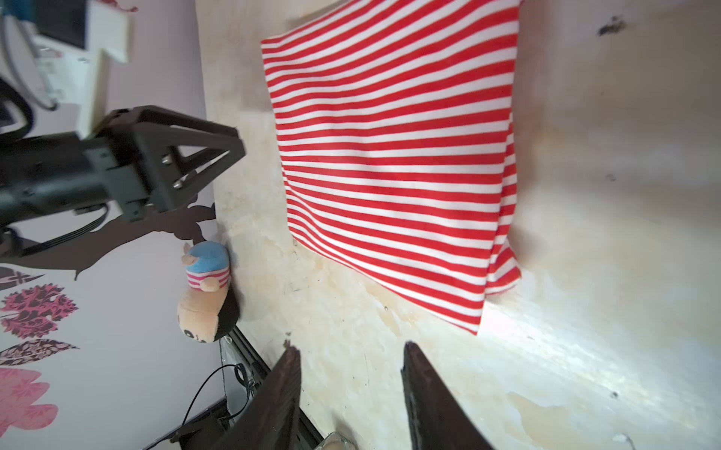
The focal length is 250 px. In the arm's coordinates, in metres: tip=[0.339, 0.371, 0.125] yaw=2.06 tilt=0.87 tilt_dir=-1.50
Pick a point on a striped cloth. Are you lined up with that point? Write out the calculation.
Striped cloth: at (389, 78)
Where the gripper would land, going straight down: (451, 288)
Offset right in the image: about -0.048 m
Offset up in the image: about 0.121 m
Image right, in the arm's axes = (cos(yaw), sin(yaw)) = (cos(2.06), sin(2.06)) = (-0.470, 0.883)
Image up, in the arm's axes = (-sin(yaw), cos(yaw)) = (-0.883, -0.470)
Move = offset right * image right + offset up * image up = -0.048 * (-0.470, 0.883) + 0.121 * (-0.883, -0.470) = (-0.084, -0.099) m
New position = tip + move = (0.339, 0.371) + (-0.084, -0.099) = (0.255, 0.272) m
Length of the move = sqrt((-0.084)^2 + (-0.099)^2) = 0.130 m
Lined up (within 0.02 m)? 0.130 >= 0.02, so no
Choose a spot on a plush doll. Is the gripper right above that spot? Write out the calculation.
Plush doll: at (208, 311)
Where the gripper would land, going straight down: (451, 288)
Offset right in the image: about -0.409 m
Offset up in the image: about -0.161 m
Image right, in the arm's axes = (cos(yaw), sin(yaw)) = (cos(2.06), sin(2.06)) = (-0.470, 0.883)
Image up, in the arm's axes = (-sin(yaw), cos(yaw)) = (-0.883, -0.470)
Move = offset right * image right + offset up * image up = -0.409 * (-0.470, 0.883) + (-0.161) * (-0.883, -0.470) = (0.334, -0.285) m
New position = tip + move = (0.339, 0.371) + (0.334, -0.285) = (0.673, 0.086) m
Length of the move = sqrt(0.334^2 + (-0.285)^2) = 0.439 m
Lined up (within 0.02 m)? 0.439 >= 0.02, so no
